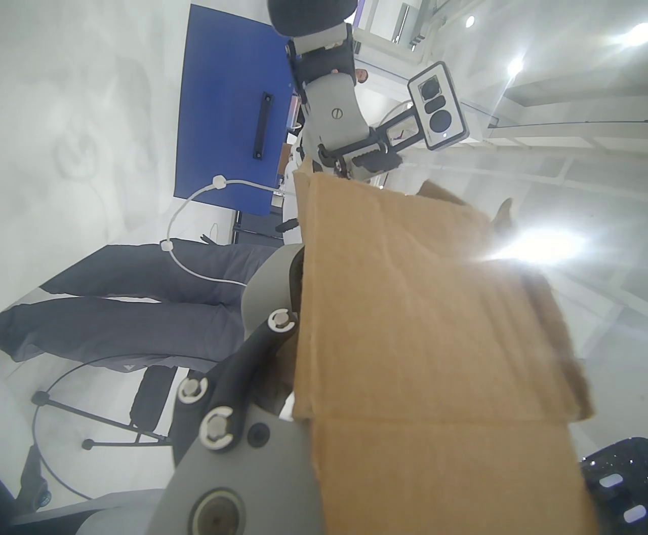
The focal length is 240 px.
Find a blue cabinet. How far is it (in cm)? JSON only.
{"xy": [223, 100], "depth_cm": 51.5}
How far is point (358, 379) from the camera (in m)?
0.060
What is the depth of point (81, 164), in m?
0.234
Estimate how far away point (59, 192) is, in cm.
21.4
